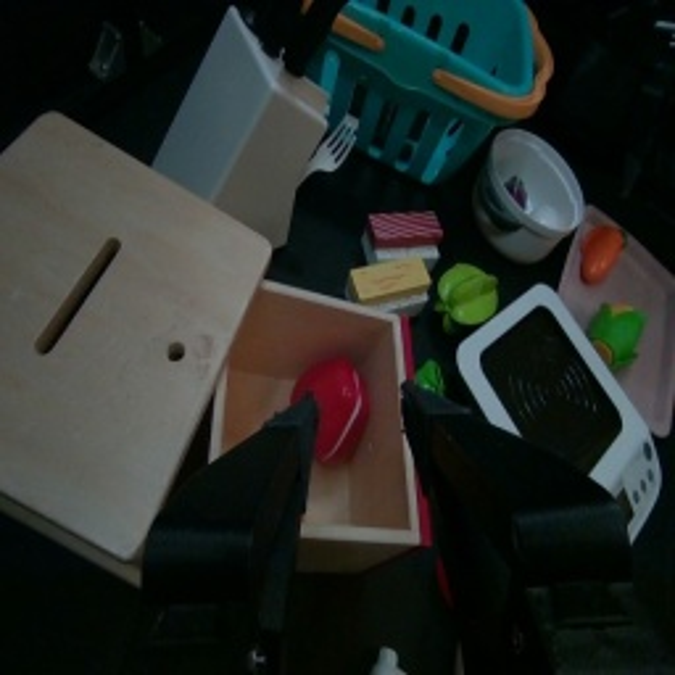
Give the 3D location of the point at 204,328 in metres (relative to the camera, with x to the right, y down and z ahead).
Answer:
(-0.066, -0.005, 0.201)

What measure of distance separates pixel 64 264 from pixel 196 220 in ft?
0.21

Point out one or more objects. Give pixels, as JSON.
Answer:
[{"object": "open wooden box", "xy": [330, 499]}, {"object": "red-striped slab", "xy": [399, 230]}]

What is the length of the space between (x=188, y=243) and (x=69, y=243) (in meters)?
0.05

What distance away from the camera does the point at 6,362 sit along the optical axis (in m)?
0.17

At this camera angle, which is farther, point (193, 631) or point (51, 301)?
point (51, 301)

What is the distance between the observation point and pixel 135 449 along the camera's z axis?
173 mm

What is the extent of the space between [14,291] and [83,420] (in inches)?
2.25

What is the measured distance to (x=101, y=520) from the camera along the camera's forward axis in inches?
6.31

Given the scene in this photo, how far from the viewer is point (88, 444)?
16.9 cm

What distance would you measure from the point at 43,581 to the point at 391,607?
0.703 ft

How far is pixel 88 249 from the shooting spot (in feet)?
0.65

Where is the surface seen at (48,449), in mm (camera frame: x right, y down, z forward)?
(-116, 33, 164)

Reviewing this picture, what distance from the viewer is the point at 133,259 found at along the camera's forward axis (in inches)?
8.05

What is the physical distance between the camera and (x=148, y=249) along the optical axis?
0.21 metres

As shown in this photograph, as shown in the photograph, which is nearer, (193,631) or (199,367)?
(193,631)

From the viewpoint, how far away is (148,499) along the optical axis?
0.550 feet

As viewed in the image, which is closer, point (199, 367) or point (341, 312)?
point (199, 367)
